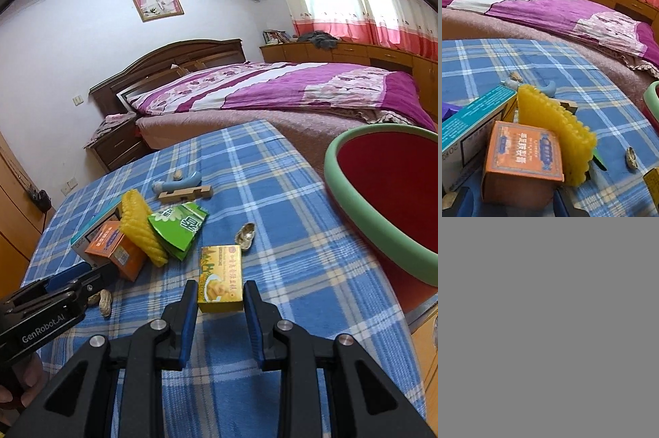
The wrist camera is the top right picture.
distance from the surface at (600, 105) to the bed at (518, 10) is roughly 76.0 centimetres
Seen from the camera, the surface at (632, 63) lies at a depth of 71.8 centimetres.
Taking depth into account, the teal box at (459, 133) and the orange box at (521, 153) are 4.1 centimetres apart.
